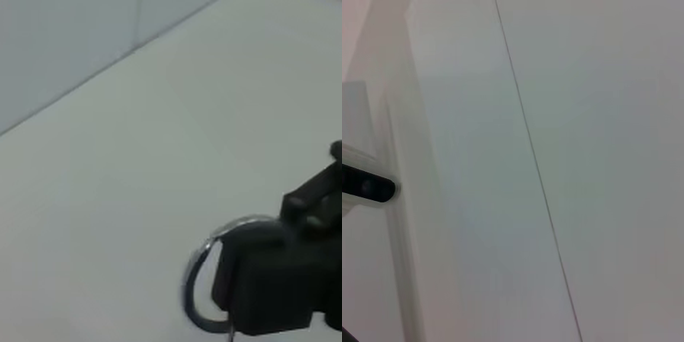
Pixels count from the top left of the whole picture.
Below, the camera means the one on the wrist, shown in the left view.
From the lens, the spot at pixel (251, 7) is about 0.77 metres away.
The 3D distance between the spot at pixel (251, 7) and the spot at pixel (69, 308) comes to 0.38 metres.
The straight-line distance between the spot at pixel (20, 329) and the spot at pixel (111, 264) is 0.07 metres.
The spot at pixel (7, 167) is at a depth of 0.56 metres.
